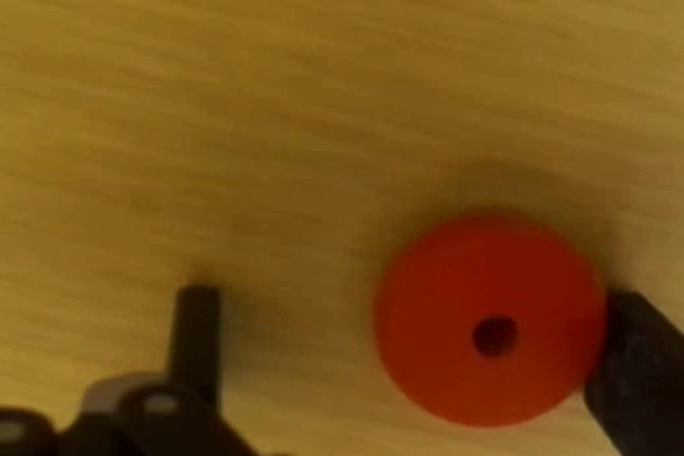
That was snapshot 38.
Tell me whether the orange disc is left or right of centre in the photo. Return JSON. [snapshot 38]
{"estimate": "right"}

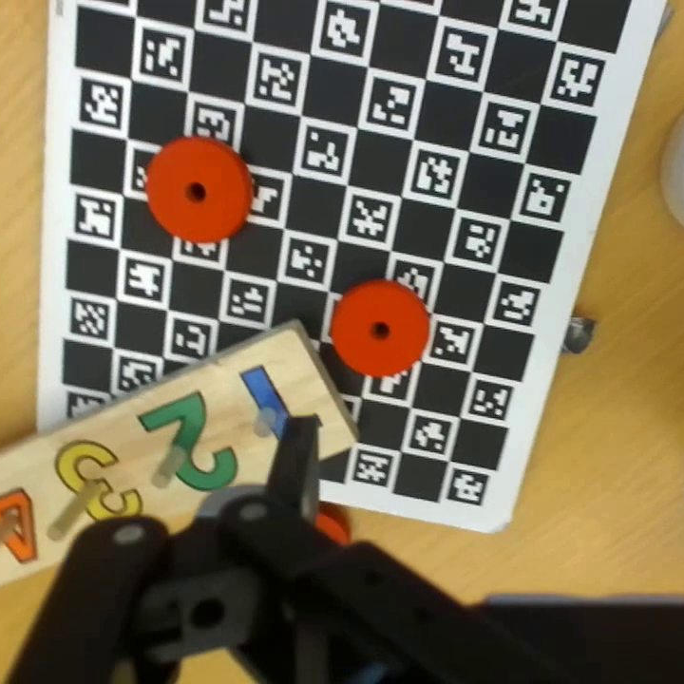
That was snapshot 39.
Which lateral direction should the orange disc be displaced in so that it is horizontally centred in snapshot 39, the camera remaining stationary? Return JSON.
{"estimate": "right"}

